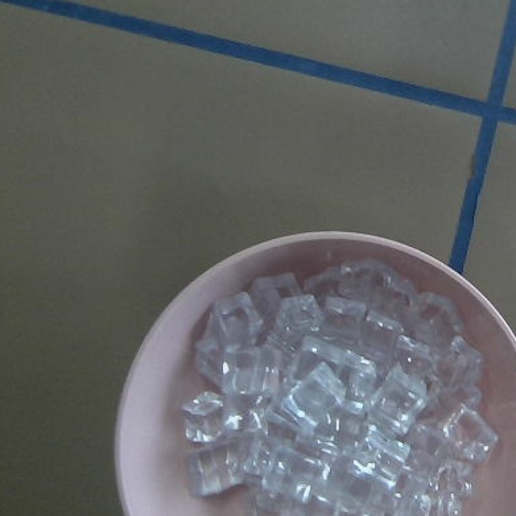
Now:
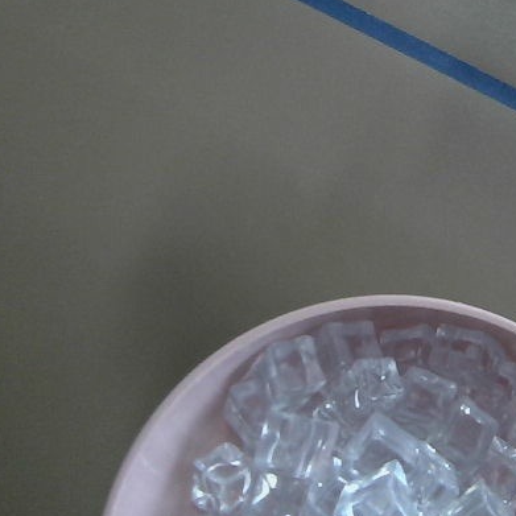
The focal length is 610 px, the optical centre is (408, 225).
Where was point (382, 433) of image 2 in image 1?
[314, 350]
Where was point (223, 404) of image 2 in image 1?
[193, 360]
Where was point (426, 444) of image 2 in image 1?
[349, 350]
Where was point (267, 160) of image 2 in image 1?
[192, 174]
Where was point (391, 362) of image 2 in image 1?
[310, 296]
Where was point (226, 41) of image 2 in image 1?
[139, 90]
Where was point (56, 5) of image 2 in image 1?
[0, 93]
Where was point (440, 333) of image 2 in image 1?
[344, 269]
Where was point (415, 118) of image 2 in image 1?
[299, 115]
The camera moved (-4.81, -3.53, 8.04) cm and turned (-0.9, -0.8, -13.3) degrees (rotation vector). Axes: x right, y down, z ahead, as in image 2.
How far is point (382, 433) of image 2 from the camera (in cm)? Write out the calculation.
Match in image 1: (314, 350)
Lens distortion: small
Corrected for the turn = (314, 350) rotated by (0.9, 0.8, 13.3) degrees = (298, 316)
Disparity in y = 316 − 433 = -117 px
Pixels from centre = 316 − 225 = 91 px
Depth = (focal length × move down − pixels from centre × move ahead) / disparity = (610 × (-3.53) − 91 × 8.04) / (-117) = (-2153.3 − 731.64) / (-117) = -2884.94 / (-117) = 24.7 cm
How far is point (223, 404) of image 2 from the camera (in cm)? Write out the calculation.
Match in image 1: (193, 360)
Lens distortion: small
Corrected for the turn = (193, 360) rotated by (0.9, 0.8, 13.3) degrees = (179, 298)
Disparity in y = 298 − 404 = -106 px
Pixels from centre = 298 − 225 = 73 px
Depth = (focal length × move down − pixels from centre × move ahead) / disparity = (610 × (-3.53) − 73 × 8.04) / (-106) = (-2153.3 − 586.92) / (-106) = -2740.22 / (-106) = 25.9 cm
